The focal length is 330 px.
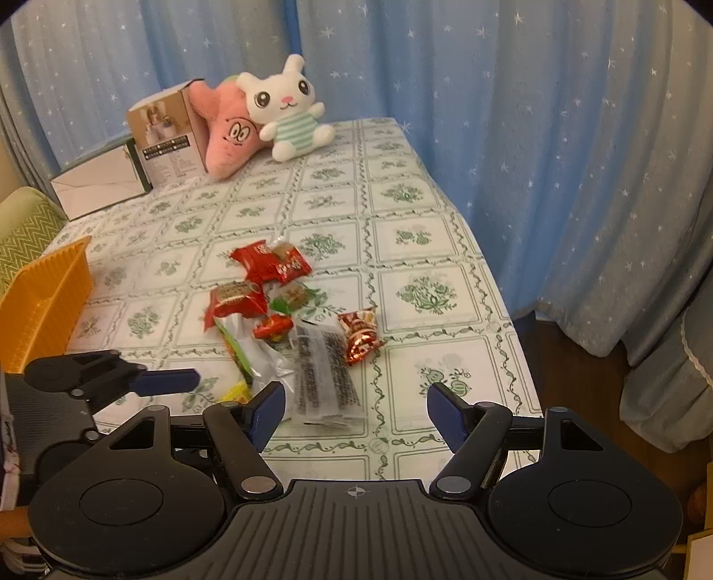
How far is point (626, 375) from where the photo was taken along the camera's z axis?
0.92 meters

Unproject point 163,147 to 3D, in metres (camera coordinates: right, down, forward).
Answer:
(-0.373, -0.314, 0.516)

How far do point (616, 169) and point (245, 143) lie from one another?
2.963 ft

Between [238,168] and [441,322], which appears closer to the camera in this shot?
[441,322]

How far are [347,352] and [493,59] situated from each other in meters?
0.71

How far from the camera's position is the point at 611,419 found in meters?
0.86

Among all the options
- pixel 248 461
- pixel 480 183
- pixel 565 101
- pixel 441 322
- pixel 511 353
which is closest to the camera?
pixel 248 461

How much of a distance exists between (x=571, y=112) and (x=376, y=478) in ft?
2.76

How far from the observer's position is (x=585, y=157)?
0.65 meters

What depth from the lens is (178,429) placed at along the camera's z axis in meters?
0.08

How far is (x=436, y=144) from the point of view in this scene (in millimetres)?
738

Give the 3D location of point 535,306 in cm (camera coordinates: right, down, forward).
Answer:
(66.6, -1.2, 110.7)

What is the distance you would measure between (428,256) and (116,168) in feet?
2.08

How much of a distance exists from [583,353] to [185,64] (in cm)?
160.4

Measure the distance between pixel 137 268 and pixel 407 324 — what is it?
0.37m

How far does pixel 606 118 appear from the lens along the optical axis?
1.758ft

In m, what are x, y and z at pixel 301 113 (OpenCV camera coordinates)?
(-0.091, -0.331, 0.491)

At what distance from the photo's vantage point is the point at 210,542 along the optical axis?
0.04m

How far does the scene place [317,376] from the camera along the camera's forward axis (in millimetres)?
225

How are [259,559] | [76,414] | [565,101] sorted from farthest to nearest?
[565,101], [76,414], [259,559]

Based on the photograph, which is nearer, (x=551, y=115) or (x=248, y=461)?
(x=248, y=461)

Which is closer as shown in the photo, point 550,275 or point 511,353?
point 511,353

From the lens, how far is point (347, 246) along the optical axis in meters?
0.36
